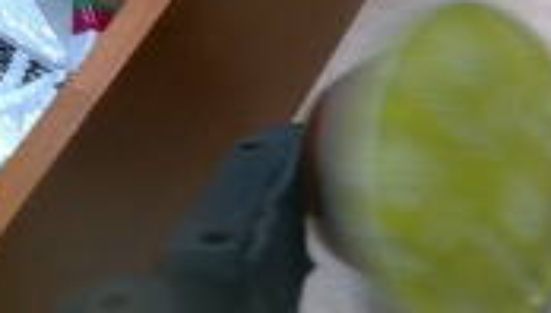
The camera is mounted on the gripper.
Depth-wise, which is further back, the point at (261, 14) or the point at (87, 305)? the point at (261, 14)
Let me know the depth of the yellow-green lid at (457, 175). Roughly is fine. 0.09 m
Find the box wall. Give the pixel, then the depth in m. (201, 58), 0.12 m
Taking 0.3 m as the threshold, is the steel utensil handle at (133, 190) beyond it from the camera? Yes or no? no steel utensil handle in this image
